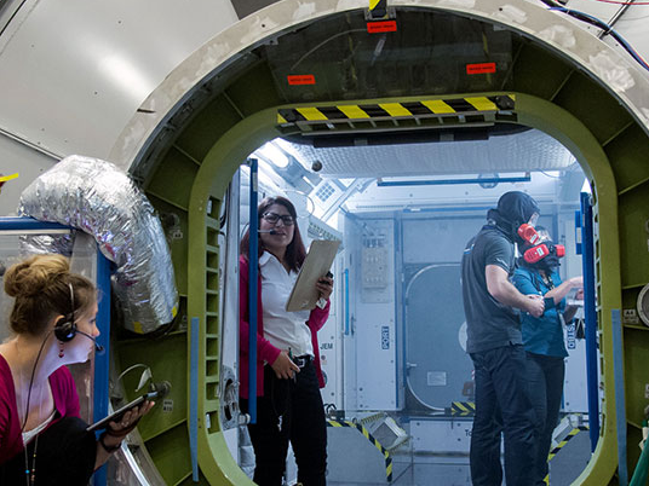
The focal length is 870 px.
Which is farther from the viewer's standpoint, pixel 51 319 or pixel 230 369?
pixel 230 369

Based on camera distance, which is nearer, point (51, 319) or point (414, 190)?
point (51, 319)

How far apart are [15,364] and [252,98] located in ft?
5.83

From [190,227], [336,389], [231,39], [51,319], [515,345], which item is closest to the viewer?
[51,319]

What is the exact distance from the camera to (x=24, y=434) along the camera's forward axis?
263 centimetres

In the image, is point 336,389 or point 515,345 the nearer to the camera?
point 515,345

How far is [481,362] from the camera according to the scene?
16.9 feet

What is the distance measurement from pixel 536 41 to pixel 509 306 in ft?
7.24

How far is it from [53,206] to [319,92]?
1.29m

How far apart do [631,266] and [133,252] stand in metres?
1.88

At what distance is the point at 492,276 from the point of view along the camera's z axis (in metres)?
5.00

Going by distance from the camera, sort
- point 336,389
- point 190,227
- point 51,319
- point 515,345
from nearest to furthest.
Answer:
1. point 51,319
2. point 190,227
3. point 515,345
4. point 336,389

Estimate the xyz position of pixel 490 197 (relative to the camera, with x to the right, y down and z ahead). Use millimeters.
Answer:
(1861, -508, 9721)

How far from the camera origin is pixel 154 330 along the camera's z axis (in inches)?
135

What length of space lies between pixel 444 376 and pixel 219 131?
252 inches

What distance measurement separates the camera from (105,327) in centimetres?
314

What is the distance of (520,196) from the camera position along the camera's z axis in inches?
206

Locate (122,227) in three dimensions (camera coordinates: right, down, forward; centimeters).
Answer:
(-70, -5, 302)

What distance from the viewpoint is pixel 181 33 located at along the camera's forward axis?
339 centimetres

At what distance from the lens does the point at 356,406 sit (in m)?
9.57

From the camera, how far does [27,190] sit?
120 inches

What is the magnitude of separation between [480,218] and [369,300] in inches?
61.5

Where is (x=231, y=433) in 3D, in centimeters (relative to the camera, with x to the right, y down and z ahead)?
(-62, 127, 578)
